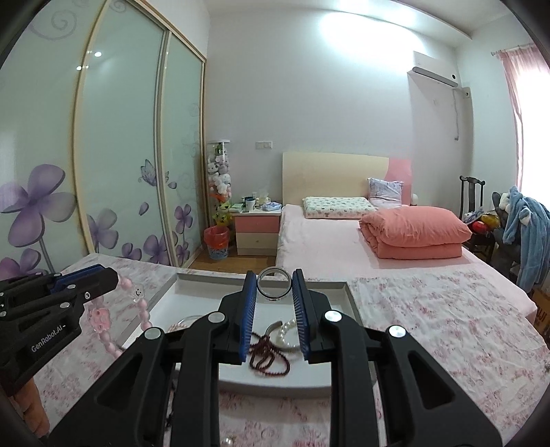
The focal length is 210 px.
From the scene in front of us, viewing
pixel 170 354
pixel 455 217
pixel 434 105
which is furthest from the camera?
pixel 434 105

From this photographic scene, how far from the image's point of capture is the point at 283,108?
202.4 cm

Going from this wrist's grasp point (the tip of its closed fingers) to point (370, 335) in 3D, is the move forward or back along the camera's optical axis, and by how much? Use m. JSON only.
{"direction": "back", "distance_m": 0.059}

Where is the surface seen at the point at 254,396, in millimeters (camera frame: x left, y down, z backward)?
(22, 195, -179)

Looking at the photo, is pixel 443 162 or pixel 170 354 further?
pixel 443 162

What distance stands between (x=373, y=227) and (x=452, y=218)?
1.881 feet

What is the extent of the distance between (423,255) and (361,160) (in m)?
1.350

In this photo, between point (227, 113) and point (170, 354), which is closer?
point (170, 354)

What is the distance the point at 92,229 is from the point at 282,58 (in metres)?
2.376

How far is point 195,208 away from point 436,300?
7.006ft

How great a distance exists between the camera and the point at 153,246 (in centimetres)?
139.7

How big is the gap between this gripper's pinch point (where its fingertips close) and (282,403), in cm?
16.7

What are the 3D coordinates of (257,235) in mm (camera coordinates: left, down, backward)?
(169, 123, -2068)

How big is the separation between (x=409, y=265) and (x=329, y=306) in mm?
1191

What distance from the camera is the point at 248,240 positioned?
6.876ft

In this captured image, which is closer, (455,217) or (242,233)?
(455,217)

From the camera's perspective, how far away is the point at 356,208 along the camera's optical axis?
5.899 ft

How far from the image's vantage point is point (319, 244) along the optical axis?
4.355ft

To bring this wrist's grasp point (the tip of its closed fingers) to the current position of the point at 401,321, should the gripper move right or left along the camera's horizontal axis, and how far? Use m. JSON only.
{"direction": "right", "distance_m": 0.207}

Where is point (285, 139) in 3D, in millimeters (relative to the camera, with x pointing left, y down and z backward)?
(-111, -886, -2118)

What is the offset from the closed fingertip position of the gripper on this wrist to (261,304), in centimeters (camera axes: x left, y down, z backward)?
(2.4, 10.3, -21.8)

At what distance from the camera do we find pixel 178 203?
1.733 m

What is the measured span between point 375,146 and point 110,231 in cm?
250.1

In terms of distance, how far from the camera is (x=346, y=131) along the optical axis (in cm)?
204.0

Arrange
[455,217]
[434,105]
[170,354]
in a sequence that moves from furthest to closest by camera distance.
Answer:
1. [434,105]
2. [455,217]
3. [170,354]

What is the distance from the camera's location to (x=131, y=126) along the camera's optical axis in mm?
1049

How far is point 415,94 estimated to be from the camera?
1.797 m
